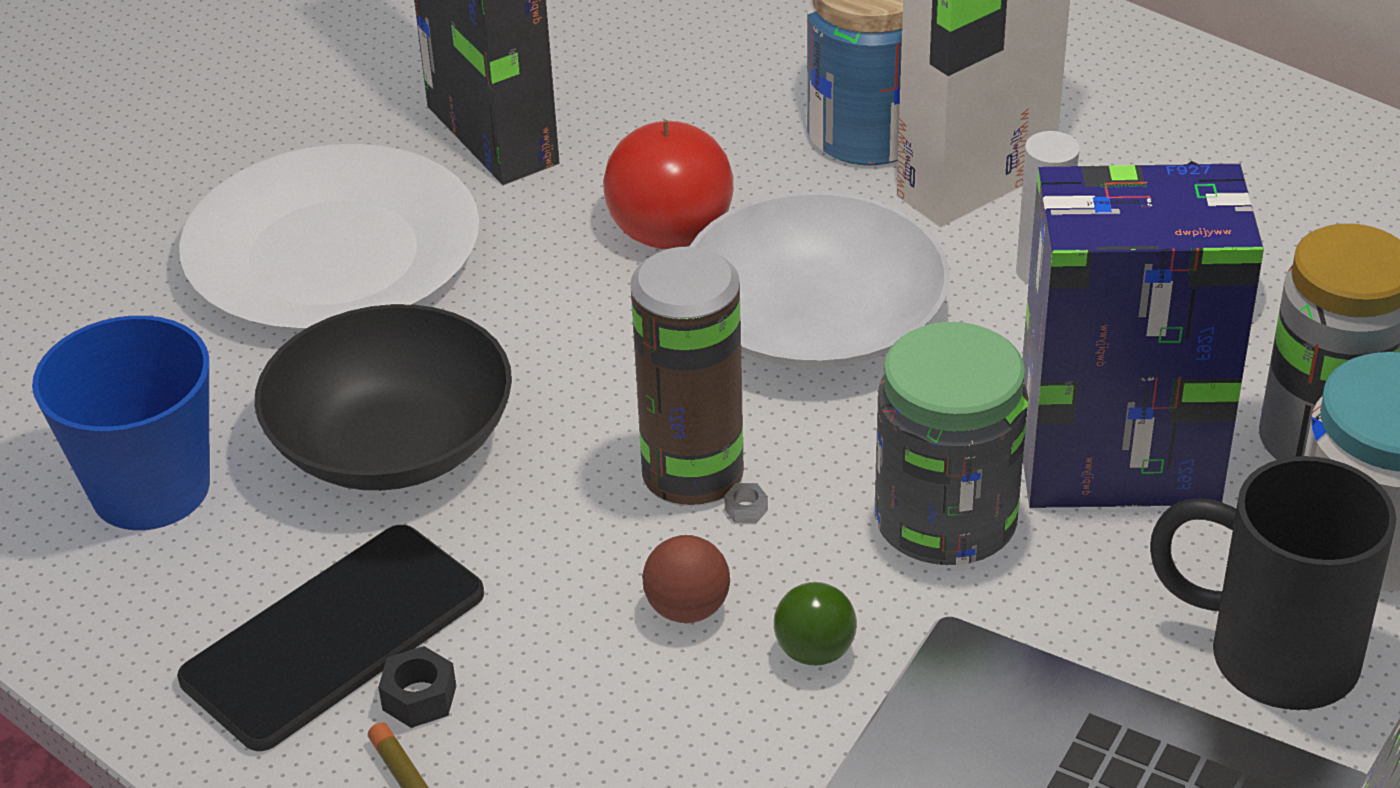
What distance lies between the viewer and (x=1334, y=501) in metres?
1.11

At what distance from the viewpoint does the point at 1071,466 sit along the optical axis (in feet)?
3.92

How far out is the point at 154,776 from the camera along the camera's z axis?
1.10 meters

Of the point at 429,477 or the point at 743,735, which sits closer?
the point at 743,735

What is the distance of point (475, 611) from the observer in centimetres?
117.1

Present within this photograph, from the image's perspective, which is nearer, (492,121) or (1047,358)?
(1047,358)

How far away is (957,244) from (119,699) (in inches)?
21.35

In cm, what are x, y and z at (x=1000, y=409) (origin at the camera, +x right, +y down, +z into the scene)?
(14.2, 0.7, 112.0)

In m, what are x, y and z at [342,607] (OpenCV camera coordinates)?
(-0.175, 0.105, 1.164)

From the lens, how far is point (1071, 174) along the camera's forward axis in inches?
45.12

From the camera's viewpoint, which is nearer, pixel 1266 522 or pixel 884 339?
pixel 1266 522

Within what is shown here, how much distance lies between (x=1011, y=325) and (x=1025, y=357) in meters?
0.10

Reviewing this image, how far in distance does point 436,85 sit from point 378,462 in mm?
314

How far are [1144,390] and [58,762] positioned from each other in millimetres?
1454

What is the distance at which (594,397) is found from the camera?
1.29 m

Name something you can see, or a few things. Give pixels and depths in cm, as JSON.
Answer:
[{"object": "cup", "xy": [125, 390], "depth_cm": 124.0}, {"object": "box", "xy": [1136, 332], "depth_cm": 113.4}]

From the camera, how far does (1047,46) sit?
1.36 metres

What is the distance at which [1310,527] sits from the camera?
1.12m
